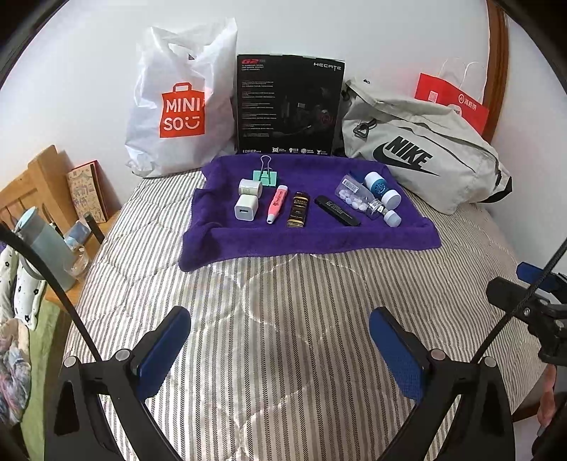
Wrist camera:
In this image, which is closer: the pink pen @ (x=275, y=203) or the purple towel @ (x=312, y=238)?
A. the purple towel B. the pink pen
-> A. the purple towel
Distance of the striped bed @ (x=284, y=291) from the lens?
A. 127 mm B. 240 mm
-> B. 240 mm
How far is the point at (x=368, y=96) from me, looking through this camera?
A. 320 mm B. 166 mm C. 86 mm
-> A. 320 mm
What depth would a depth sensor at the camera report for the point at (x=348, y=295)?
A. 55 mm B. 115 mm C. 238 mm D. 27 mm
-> C. 238 mm
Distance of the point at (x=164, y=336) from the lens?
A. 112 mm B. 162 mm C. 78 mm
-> C. 78 mm
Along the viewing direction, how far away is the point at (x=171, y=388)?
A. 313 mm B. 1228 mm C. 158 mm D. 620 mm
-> C. 158 mm
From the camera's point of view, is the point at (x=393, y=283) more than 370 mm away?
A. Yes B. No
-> B. No
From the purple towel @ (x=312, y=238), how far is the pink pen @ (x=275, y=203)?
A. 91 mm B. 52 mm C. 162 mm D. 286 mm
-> A. 91 mm
